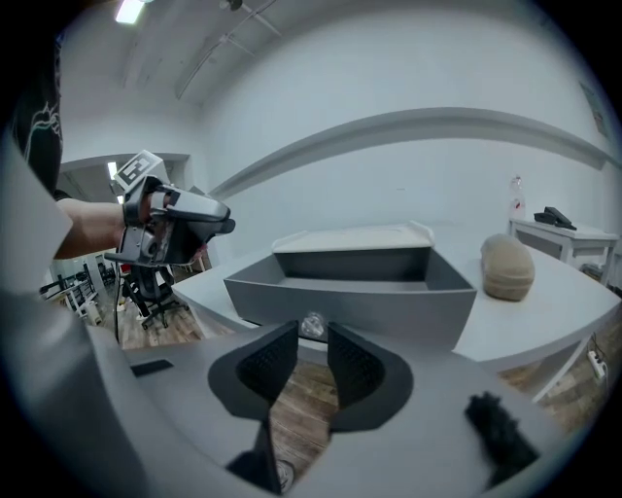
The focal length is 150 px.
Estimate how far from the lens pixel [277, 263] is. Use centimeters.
25.3
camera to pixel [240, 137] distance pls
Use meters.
1.241
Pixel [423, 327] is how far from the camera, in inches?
3.8
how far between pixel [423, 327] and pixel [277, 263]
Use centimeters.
22.3
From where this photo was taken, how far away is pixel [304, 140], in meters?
0.979
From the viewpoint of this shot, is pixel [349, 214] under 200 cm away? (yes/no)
yes
